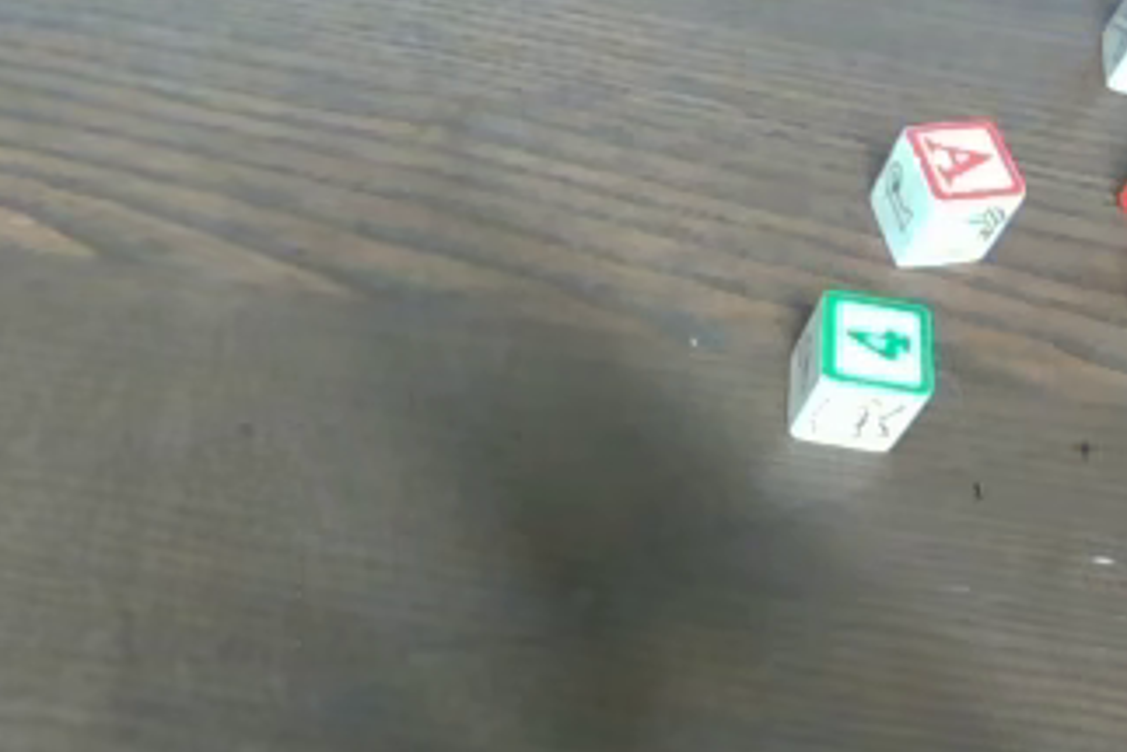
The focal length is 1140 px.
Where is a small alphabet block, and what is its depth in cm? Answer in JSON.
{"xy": [946, 190], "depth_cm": 32.6}
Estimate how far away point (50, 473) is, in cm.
29.3
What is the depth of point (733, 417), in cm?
32.0
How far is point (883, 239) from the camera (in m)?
0.356
